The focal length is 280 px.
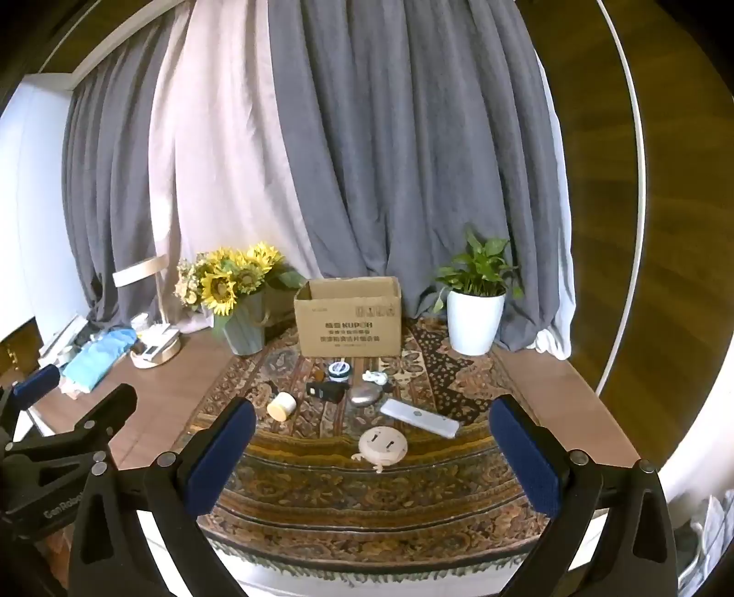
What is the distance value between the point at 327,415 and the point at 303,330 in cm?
21.4

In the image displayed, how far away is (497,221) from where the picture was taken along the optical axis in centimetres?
57.0

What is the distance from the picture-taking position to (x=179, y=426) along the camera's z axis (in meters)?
0.424

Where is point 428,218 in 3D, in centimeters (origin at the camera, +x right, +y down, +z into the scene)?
(14.8, -25.2, 69.8)

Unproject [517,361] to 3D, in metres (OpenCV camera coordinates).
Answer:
(0.337, 0.106, 0.591)

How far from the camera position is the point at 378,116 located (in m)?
0.561

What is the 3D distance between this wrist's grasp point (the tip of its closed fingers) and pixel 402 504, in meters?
0.277

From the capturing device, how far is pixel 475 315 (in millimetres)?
577

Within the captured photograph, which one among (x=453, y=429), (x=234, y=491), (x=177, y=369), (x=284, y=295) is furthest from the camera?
(x=284, y=295)

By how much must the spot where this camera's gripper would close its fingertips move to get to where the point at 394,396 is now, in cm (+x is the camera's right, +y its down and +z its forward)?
(4.2, 11.4, 38.9)

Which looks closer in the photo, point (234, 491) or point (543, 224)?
point (234, 491)

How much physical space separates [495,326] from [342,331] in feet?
1.123

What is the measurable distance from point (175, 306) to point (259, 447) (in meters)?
0.656

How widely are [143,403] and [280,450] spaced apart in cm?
38.9

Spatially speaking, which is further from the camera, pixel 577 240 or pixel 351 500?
pixel 577 240

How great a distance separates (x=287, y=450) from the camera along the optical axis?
0.397 m

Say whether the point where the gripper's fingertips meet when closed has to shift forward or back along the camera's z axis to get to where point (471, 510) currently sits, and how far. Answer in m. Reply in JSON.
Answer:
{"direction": "forward", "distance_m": 0.156}

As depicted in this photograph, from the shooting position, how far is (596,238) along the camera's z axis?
43.4cm

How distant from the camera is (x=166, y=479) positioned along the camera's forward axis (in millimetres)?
53

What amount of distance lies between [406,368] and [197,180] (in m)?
0.724

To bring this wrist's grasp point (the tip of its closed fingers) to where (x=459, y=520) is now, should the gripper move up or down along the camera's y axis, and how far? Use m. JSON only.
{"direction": "down", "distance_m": 0.219}

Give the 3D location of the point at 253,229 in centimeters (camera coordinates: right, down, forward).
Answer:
(-31.7, -23.2, 69.1)

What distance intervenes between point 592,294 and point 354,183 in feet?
1.953

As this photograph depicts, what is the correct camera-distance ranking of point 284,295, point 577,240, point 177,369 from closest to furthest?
1. point 577,240
2. point 177,369
3. point 284,295

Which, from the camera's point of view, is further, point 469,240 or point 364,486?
point 469,240

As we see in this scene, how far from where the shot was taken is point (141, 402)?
1.553 feet

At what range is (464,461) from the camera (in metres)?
0.363
